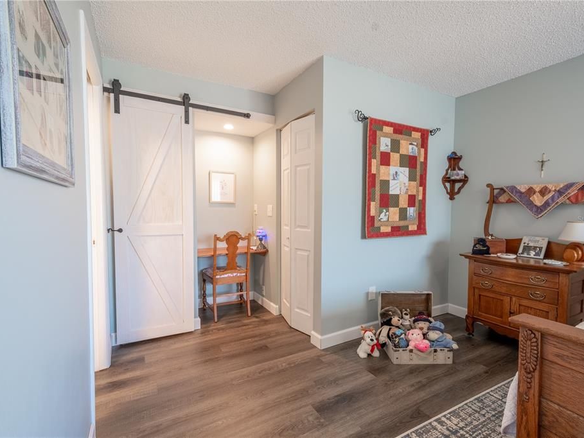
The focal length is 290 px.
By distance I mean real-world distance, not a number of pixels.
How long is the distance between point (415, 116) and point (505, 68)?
2.84 ft

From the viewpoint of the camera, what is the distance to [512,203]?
3.08 m

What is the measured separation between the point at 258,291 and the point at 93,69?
3.03m

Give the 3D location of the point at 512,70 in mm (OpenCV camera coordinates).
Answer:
(2183, -1477, 2886)

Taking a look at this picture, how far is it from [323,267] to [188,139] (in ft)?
6.16

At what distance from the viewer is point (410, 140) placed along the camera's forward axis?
312cm

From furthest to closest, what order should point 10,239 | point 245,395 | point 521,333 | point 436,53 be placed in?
1. point 436,53
2. point 245,395
3. point 521,333
4. point 10,239

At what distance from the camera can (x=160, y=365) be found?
2.36 m

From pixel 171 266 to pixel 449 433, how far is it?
2.57 meters

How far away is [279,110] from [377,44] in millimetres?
1274

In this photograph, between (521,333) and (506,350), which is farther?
(506,350)

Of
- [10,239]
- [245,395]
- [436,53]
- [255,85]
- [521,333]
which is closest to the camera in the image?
[10,239]

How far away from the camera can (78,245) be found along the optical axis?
135cm

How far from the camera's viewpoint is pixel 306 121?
113 inches

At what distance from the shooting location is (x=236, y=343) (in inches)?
108

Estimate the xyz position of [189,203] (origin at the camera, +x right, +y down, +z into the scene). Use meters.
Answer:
(-1.06, -0.17, 2.94)

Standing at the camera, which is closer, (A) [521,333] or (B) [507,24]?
(A) [521,333]

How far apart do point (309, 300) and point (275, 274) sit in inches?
30.7

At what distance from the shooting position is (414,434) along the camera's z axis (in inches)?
65.7

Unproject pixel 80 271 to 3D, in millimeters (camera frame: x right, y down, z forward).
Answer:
(-1029, 254, 1363)

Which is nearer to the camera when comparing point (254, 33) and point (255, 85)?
point (254, 33)

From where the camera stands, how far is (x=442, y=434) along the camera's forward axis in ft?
5.48

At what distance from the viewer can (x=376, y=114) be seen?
9.64 feet
